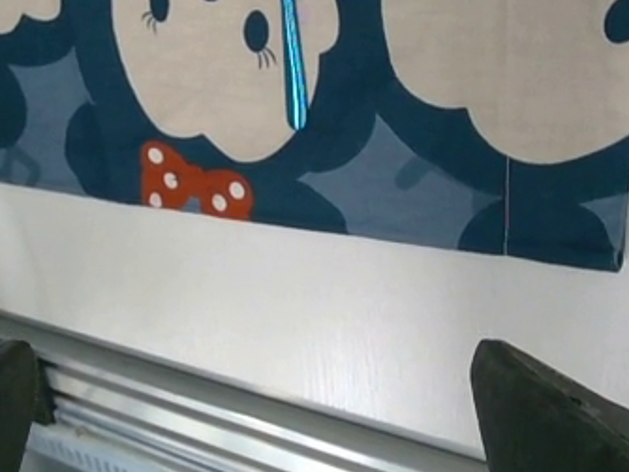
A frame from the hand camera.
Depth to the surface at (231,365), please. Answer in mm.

470 millimetres.

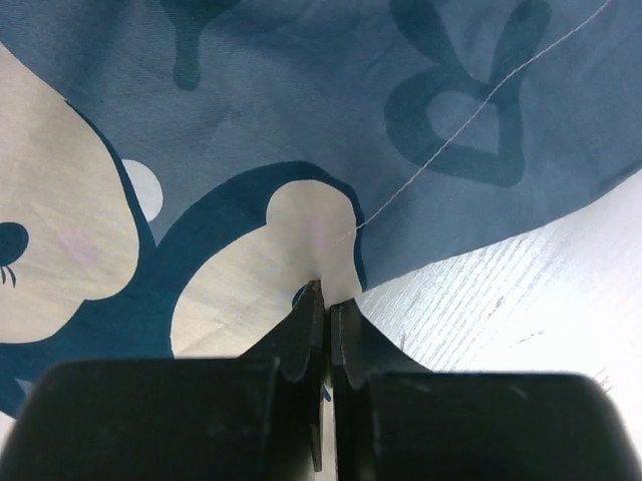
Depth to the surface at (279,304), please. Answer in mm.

154 millimetres.

